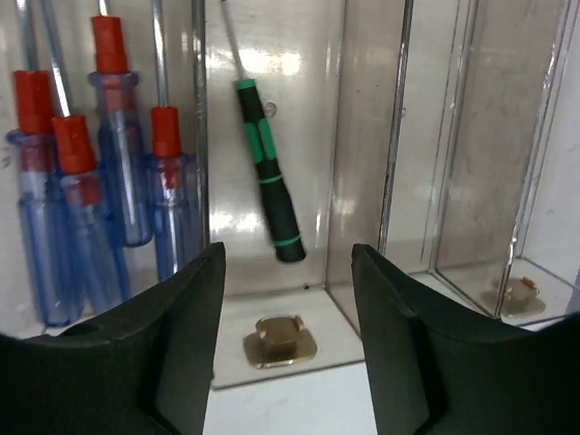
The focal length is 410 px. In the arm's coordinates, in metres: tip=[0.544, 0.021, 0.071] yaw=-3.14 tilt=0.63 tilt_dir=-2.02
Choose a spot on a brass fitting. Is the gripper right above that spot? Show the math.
Brass fitting: pixel (280, 340)
Where the gripper would land: (244, 193)
Gap right in the picture ≈ 0.008 m
Gap up in the picture ≈ -0.069 m
Picture right, in the arm's axes = (cos(yaw), sin(yaw)) = (cos(-3.14), sin(-3.14)) = (-1.000, -0.002)
Picture up, in the arm's axes = (-sin(yaw), cos(yaw)) = (0.002, -1.000)
Move = gap right × picture right + gap up × picture up = 0.008 × (-1.000, -0.002) + (-0.069) × (0.002, -1.000) = (-0.008, 0.069) m
Goal = tip + move = (0.544, 0.021) + (-0.008, 0.069) = (0.536, 0.090) m
Length of the move = √((-0.008)² + 0.069²) = 0.069 m
Lined up (within 0.02 m)? 0.069 ≥ 0.02, so no
